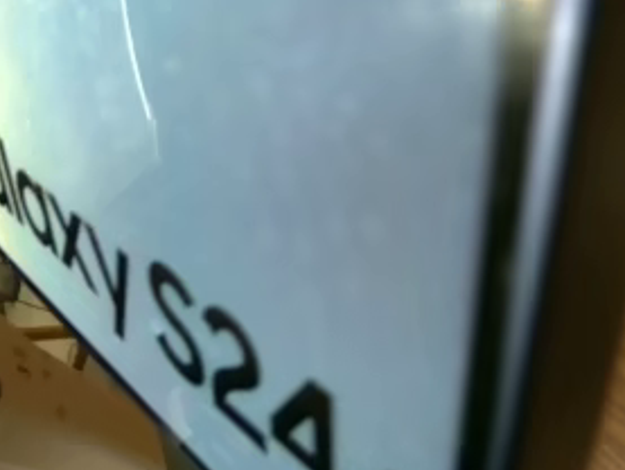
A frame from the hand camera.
the spot at (513, 432) distance from viewpoint = 3 centimeters
depth offset the spot at (53, 464) relative to the spot at (414, 324) = 26 centimeters
the spot at (513, 432) ↔ the spot at (59, 288) distance = 5 centimeters
the spot at (217, 446) depth (from camera) = 5 centimeters
depth at the spot at (53, 215) = 6 centimeters
distance camera to the spot at (53, 279) = 7 centimeters
